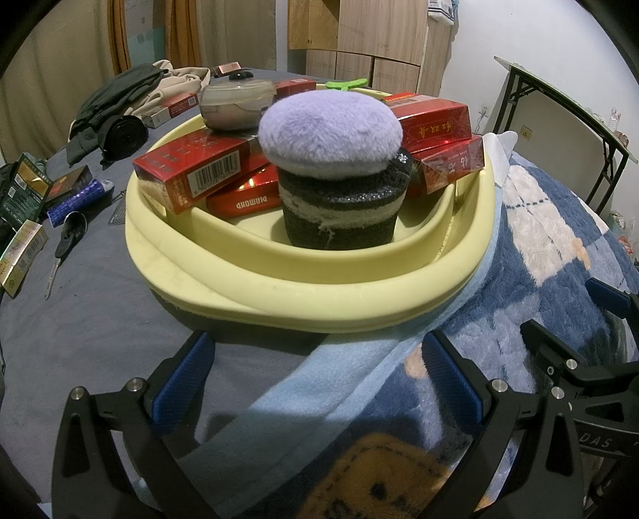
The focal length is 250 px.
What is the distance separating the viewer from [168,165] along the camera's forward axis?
0.10 m

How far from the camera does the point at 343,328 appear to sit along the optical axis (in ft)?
0.28

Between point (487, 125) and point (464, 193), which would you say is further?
point (487, 125)

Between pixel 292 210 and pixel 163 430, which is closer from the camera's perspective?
pixel 163 430

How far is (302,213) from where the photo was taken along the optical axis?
0.10m

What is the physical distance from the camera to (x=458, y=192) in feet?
0.46

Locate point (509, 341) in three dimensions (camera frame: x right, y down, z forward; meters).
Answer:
(0.102, 0.041, 0.095)

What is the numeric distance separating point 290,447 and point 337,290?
0.203 ft

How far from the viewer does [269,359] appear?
102 mm

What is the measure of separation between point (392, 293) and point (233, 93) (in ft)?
0.42

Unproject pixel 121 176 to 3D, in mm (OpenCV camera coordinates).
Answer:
(-212, -95, 193)

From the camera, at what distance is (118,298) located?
115 mm

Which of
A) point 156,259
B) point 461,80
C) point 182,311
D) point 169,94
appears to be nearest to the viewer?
point 156,259

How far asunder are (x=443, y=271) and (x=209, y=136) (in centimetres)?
14.3

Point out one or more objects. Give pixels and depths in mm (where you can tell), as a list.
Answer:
- round lidded jar [236,105]: 110 mm
- dark striped roll [340,159]: 80 mm
- key [65,244]
- blue tube [76,199]
- pale yellow basin [312,298]: 80 mm

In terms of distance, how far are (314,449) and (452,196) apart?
0.476 ft

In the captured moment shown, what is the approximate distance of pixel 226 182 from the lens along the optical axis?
0.407 feet

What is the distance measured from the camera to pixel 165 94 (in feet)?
0.89
